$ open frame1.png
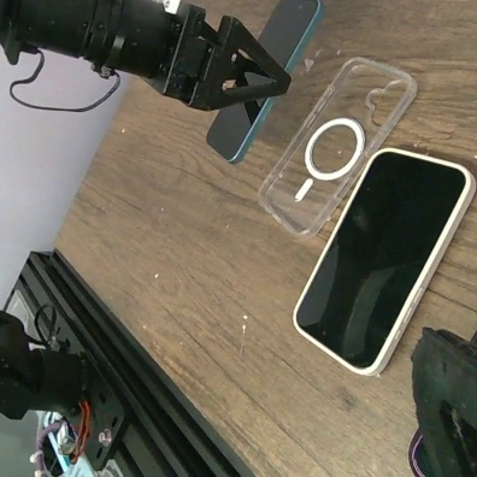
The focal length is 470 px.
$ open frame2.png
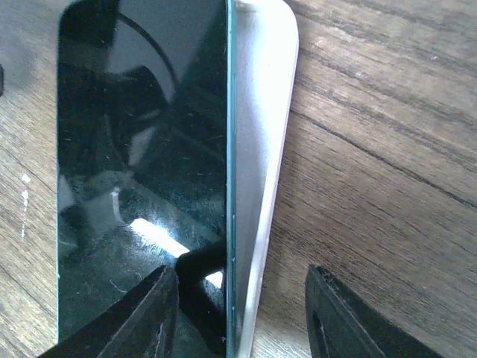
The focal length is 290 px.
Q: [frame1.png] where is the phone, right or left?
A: right
